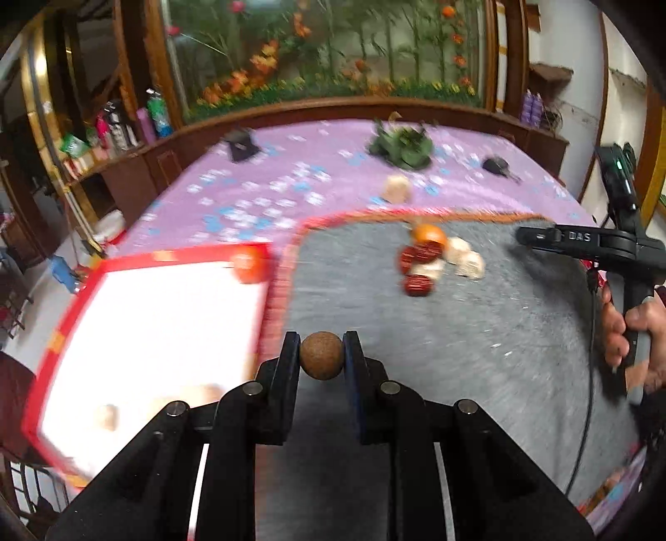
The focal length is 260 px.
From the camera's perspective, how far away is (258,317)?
20.5 cm

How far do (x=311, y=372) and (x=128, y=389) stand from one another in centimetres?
18.1

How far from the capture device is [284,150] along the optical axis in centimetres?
51.3

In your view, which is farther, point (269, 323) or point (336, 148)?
point (336, 148)

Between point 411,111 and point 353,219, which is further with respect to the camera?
point 411,111

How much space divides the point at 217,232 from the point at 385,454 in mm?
310

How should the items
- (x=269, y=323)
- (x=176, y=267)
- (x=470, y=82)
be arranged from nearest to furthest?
(x=269, y=323) → (x=176, y=267) → (x=470, y=82)

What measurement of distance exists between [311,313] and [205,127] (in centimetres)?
141.9

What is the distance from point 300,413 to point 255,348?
6.1 centimetres

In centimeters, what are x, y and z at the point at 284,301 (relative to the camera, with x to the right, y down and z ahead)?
(-3.1, 2.5, 22.0)

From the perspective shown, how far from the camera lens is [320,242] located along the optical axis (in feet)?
0.875

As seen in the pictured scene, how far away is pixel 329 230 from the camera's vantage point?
0.913ft

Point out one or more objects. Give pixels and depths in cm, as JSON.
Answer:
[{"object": "small round brown fruit", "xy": [321, 355], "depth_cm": 10.6}, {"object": "red tray", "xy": [167, 254], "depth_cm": 25.8}, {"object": "grey mat", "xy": [479, 333], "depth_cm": 17.9}, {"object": "small orange fruit", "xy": [249, 266], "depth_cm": 22.8}]

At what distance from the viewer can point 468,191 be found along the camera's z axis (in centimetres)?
33.9

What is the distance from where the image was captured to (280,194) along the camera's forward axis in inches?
14.59

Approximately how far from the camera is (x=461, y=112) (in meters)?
1.051

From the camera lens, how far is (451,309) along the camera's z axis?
0.199 meters

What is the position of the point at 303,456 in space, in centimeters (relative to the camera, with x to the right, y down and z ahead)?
(-1.0, 11.5, 13.0)
